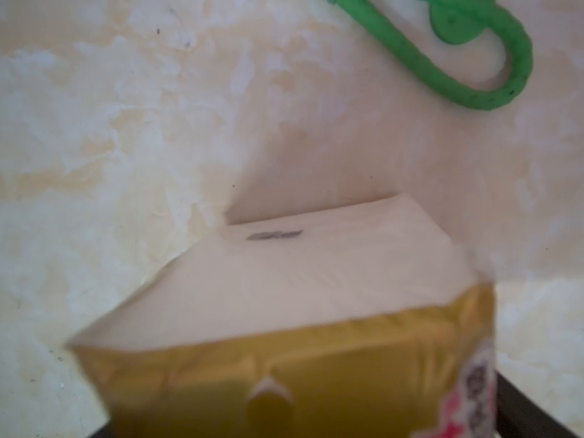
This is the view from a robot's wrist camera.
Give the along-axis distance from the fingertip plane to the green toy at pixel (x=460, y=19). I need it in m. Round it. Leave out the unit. 0.05
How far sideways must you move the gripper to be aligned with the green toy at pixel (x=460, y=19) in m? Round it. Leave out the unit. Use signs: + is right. 0.05
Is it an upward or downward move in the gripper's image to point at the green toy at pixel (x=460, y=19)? up
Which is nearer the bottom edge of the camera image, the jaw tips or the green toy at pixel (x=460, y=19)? the jaw tips
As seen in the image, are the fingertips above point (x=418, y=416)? yes
